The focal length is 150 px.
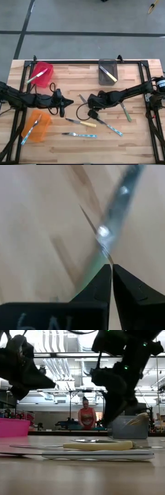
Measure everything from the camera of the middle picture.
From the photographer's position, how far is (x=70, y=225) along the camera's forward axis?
0.513ft

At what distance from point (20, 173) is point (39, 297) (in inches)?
5.25

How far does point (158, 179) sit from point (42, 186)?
4.86 inches

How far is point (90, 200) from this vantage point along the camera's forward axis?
0.156m

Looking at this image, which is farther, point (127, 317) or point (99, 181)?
point (99, 181)

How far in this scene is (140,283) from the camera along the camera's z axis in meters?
0.073

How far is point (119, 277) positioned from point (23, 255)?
114 millimetres

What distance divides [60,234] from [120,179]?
0.086 meters

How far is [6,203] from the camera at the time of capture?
16.7cm

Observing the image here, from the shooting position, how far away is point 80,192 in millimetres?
158

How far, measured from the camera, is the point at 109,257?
0.487 feet

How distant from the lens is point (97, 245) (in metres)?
0.151

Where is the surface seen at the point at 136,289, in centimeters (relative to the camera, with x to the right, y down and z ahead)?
(2.5, 2.0, 6.6)

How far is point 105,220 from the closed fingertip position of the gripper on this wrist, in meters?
0.064

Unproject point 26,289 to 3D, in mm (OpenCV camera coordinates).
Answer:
(-56, 43, 157)

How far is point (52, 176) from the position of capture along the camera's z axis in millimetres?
163

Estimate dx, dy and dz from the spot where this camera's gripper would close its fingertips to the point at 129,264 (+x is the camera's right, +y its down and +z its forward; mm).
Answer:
(25, -1, 38)

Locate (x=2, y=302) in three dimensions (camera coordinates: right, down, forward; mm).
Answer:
(-80, 55, 159)

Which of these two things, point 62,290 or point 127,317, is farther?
point 62,290

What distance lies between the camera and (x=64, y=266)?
0.504 feet

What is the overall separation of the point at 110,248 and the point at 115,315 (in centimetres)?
6.6

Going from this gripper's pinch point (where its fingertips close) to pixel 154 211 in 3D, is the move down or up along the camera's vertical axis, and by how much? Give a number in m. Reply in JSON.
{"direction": "up", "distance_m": 0.055}

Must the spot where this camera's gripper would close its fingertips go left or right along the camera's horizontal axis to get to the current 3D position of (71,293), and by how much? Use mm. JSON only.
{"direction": "left", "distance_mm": 33}

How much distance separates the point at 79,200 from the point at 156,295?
0.124 meters

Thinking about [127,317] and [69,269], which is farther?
[69,269]
